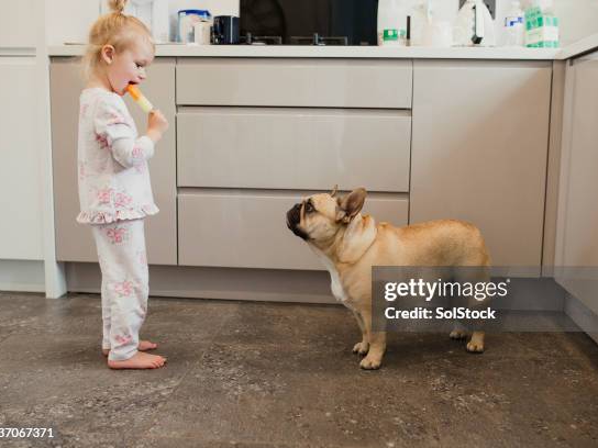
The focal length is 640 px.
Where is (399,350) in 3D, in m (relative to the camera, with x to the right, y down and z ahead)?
(0.33, 0.41, 2.07)

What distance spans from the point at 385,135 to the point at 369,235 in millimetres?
682

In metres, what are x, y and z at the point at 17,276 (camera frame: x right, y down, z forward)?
(-1.22, 0.23, 2.78)

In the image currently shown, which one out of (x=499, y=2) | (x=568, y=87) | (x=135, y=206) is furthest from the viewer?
(x=499, y=2)

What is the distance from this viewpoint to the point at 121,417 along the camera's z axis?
61.1 inches

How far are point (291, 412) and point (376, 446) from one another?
263mm

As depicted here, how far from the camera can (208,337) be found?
2.19 meters

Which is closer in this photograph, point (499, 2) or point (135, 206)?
point (135, 206)

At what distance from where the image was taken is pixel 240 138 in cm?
254

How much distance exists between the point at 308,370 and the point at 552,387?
0.69 meters

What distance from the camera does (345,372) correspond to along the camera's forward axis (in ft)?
6.11

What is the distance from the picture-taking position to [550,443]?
143 centimetres

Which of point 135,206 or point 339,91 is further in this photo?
point 339,91

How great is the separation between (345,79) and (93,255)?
4.14 feet

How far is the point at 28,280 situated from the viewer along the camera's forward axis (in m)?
2.78

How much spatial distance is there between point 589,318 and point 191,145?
1.63 m

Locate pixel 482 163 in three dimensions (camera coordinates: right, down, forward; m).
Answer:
(0.70, -0.23, 2.44)

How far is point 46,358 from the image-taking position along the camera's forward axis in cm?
198

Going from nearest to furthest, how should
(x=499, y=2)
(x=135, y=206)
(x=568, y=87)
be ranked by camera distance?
(x=135, y=206) → (x=568, y=87) → (x=499, y=2)

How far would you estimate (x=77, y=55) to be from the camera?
8.28ft

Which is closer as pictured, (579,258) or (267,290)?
(579,258)

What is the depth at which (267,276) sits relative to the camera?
2.66 metres

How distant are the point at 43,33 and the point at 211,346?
144cm
